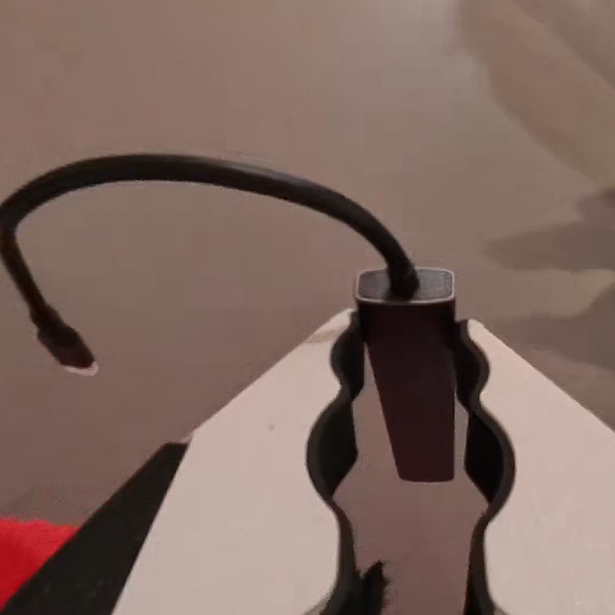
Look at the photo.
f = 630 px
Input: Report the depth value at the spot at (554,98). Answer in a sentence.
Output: The z-distance from the camera to the spot at (554,98) is 34.8 centimeters.
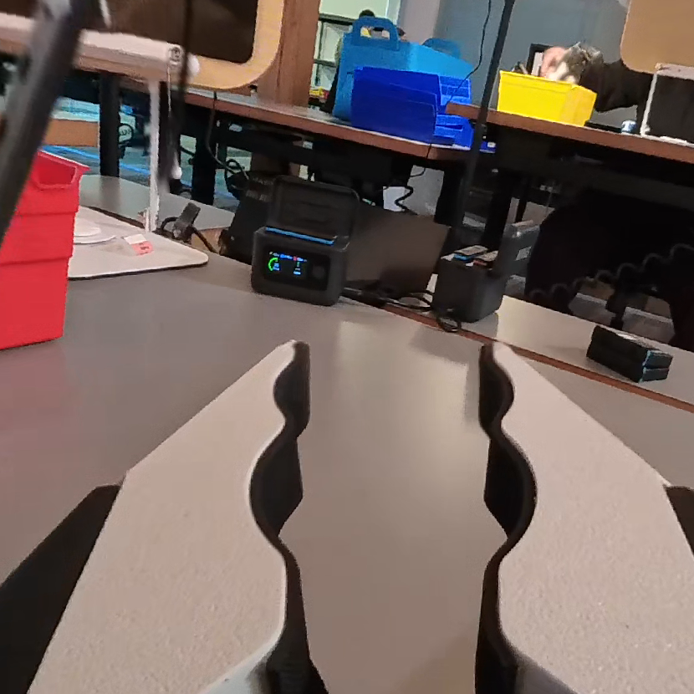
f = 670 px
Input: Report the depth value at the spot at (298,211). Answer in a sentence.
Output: The z-distance from the camera to the spot at (298,211) is 60.5 centimeters.
